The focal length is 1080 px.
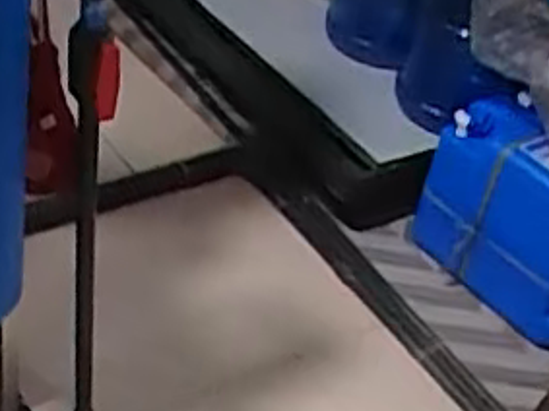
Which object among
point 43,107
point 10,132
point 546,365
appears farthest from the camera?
point 546,365

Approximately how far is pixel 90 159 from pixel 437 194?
0.993 meters

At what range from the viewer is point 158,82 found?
2746mm

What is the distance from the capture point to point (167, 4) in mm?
2682

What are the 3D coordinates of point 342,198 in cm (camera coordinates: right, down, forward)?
(13.4, -1.3, 222.1)

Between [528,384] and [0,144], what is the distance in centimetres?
114.2

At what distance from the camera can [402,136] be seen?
2.175 metres

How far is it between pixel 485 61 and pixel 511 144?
16.7 centimetres

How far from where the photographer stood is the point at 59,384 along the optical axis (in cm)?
180.8

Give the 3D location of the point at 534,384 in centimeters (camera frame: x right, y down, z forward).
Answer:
(45.6, 31.9, 196.3)

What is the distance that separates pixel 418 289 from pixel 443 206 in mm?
165

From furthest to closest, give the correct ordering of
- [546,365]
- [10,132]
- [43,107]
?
[546,365] → [43,107] → [10,132]

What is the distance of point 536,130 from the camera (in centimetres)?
200.5

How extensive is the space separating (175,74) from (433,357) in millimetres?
1057

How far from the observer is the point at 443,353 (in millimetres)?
1961

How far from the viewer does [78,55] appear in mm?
1215

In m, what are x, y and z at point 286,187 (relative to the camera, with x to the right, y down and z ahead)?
(0.022, -0.037, 2.254)

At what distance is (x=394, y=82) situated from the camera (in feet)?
7.107

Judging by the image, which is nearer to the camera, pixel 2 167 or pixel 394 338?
pixel 2 167

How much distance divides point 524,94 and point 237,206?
1.809 ft

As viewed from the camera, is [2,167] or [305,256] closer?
[2,167]

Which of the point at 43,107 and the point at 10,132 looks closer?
the point at 10,132

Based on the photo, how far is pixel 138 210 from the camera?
6.857 ft
